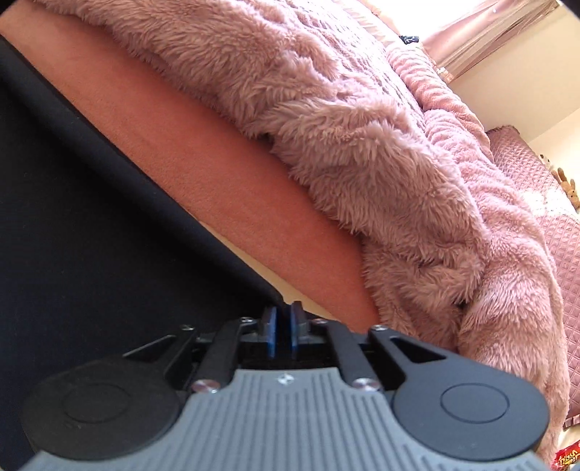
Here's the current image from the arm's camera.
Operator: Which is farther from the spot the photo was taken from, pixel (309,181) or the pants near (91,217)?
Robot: Pixel (309,181)
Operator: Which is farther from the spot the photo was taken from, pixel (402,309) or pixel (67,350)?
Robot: Pixel (402,309)
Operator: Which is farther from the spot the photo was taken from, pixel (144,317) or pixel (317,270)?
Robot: Pixel (317,270)
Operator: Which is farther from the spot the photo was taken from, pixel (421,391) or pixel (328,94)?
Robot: Pixel (328,94)
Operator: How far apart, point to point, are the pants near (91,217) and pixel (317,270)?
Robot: Around 171mm
